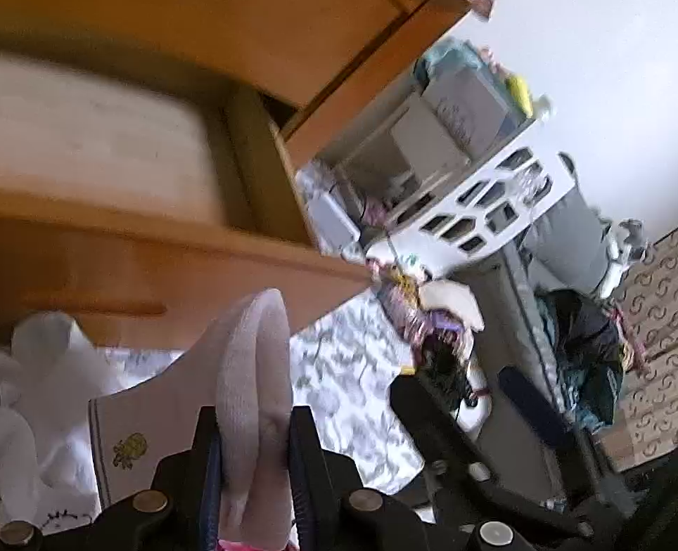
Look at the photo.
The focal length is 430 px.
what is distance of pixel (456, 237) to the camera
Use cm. Maybe 104.0 cm.
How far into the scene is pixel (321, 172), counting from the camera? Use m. I'd estimate 0.980 m.
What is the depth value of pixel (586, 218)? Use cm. Close to 147.5 cm.
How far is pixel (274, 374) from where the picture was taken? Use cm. The camera is 12.7 cm from pixel (274, 374).
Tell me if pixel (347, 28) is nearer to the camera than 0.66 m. yes
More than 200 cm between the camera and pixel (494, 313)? no
